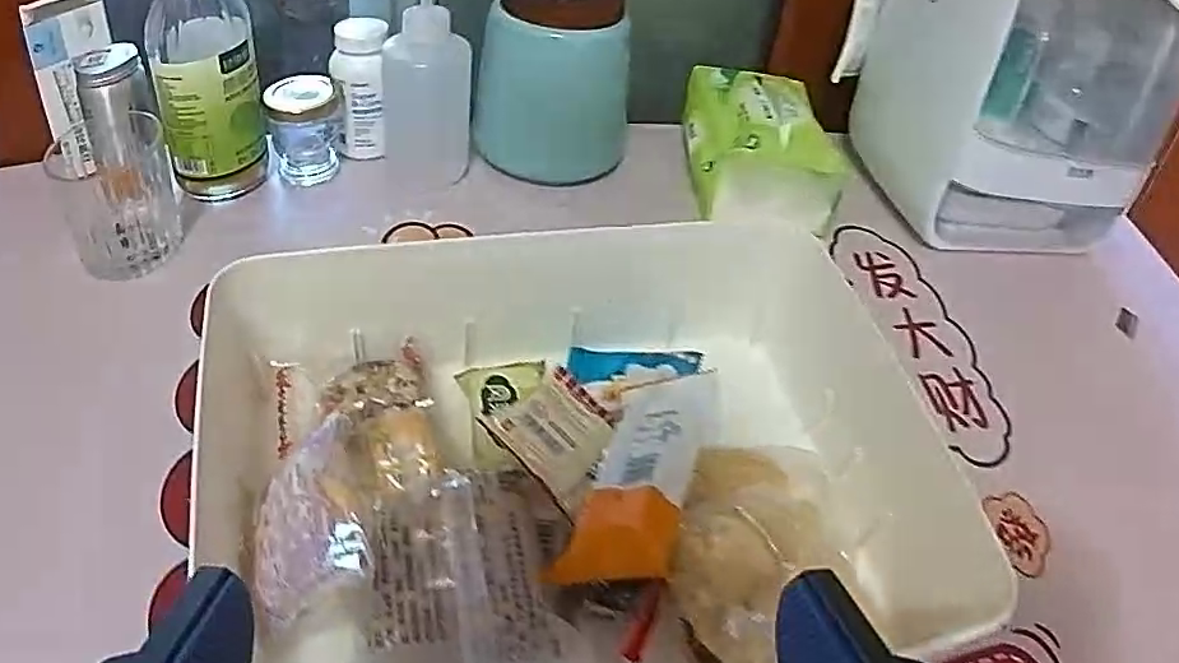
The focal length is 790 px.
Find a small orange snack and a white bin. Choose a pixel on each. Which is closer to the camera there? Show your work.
Small orange snack: at (626, 531), depth ≈ 30.4 cm
White bin: at (747, 295), depth ≈ 43.9 cm
Compare the depths: 30.4 < 43.9
Closer: small orange snack
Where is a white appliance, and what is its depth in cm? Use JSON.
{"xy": [1030, 36], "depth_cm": 40.9}
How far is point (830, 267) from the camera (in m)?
0.386
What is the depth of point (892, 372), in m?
0.341
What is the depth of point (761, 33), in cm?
62.3
